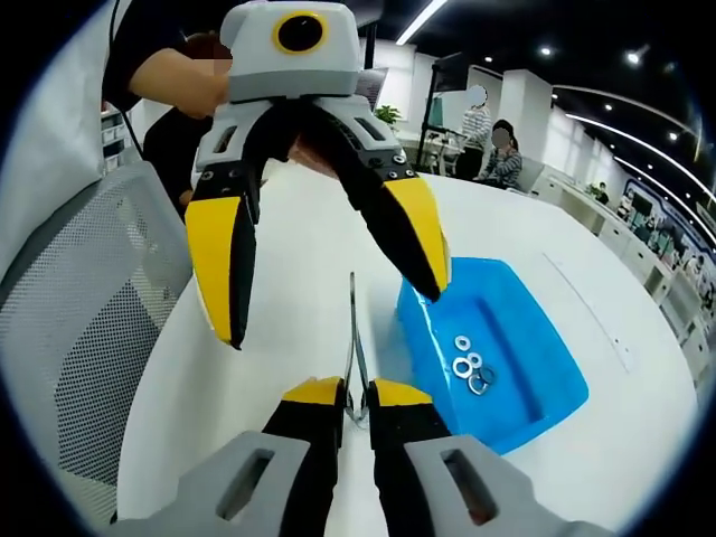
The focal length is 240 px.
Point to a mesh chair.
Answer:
[78, 291]

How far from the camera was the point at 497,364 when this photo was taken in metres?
0.17

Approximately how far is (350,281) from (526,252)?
34.2 centimetres

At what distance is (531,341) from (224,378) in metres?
0.26

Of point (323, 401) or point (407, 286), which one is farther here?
point (407, 286)

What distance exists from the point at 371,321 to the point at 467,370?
9.5 cm

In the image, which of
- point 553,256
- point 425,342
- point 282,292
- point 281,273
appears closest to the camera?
point 425,342

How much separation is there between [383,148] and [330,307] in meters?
0.15

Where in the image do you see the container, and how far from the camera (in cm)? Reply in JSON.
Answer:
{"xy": [526, 337], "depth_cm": 17.1}

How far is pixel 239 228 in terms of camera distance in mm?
69

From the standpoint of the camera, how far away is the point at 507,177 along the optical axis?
1.62 m

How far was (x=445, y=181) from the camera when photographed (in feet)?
2.15

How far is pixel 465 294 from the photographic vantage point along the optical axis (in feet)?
0.76

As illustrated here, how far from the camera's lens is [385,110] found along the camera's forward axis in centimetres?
248.2

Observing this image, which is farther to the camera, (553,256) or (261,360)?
(553,256)

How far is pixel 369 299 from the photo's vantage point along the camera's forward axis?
0.23 metres

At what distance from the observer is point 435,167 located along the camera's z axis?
206.0 cm

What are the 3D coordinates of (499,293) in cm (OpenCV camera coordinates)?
(14.6, 2.1, 21.5)

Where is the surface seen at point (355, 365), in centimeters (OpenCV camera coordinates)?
(-0.3, 7.1, 17.3)
